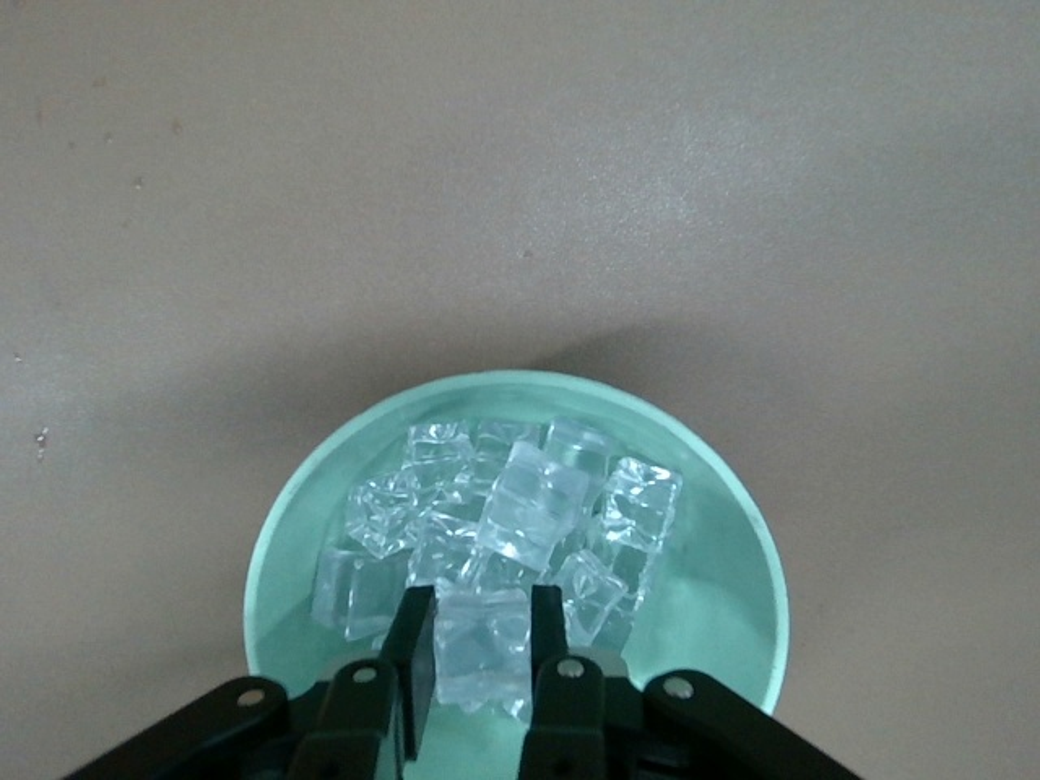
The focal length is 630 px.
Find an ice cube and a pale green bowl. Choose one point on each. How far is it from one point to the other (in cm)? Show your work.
Ice cube: pixel (641, 491), depth ≈ 17.7 cm
Pale green bowl: pixel (712, 616), depth ≈ 17.4 cm
Gap in the image plane ≈ 4.0 cm
Depth gap = 17.7 − 17.4 = 0.3 cm
Distance = √(gap in the image plane² + depth gap²) = √(4.0² + 0.3²) = 4.0 cm
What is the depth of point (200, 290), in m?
0.20
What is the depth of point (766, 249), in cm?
19.1
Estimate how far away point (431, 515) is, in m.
0.18
